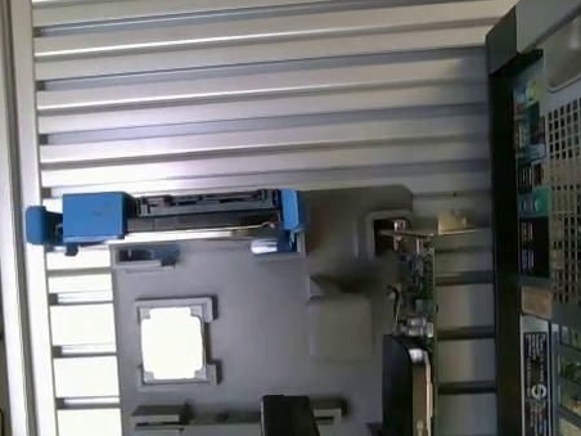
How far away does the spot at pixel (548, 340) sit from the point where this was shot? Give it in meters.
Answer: 0.348
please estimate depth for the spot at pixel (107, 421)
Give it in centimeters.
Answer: 36.0
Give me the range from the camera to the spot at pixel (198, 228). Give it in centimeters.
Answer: 21.2
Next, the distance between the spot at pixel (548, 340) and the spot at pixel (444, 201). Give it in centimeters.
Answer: 11.6
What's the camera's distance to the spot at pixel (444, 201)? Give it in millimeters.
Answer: 372
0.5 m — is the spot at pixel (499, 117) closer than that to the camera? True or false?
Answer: True
